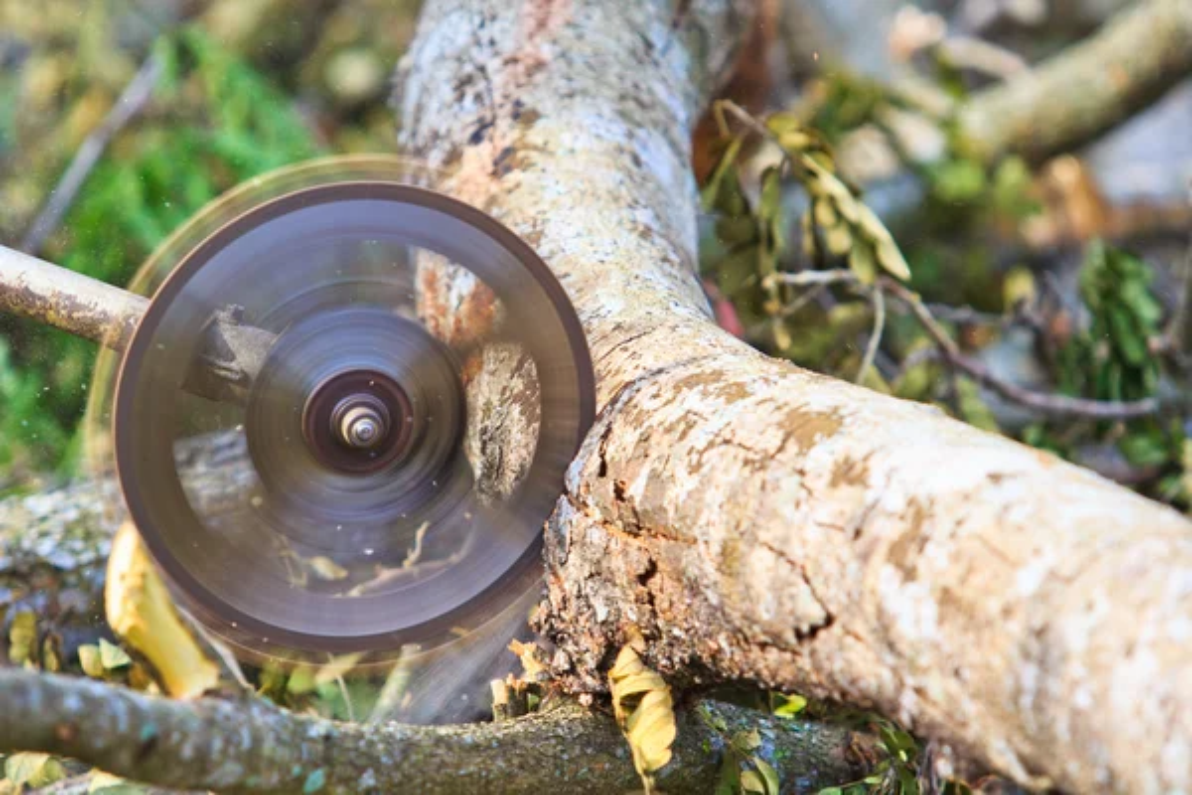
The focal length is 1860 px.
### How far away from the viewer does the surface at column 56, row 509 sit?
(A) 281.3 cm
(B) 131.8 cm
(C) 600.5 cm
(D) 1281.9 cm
B

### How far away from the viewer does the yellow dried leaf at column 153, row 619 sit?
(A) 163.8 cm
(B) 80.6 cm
B

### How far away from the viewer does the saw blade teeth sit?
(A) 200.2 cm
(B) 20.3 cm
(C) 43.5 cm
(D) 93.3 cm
D

